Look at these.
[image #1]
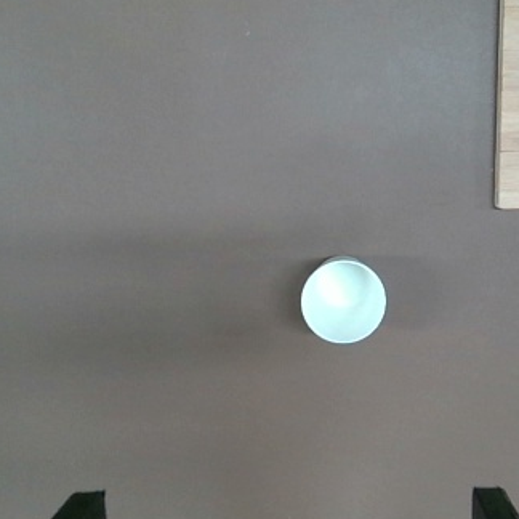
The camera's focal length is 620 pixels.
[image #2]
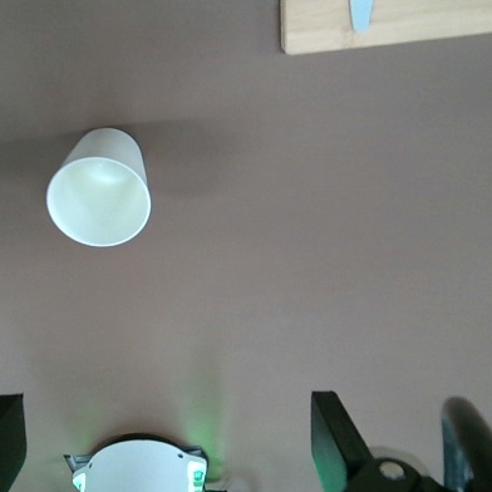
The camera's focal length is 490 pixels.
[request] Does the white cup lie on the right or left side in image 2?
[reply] left
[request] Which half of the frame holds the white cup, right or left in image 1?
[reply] right
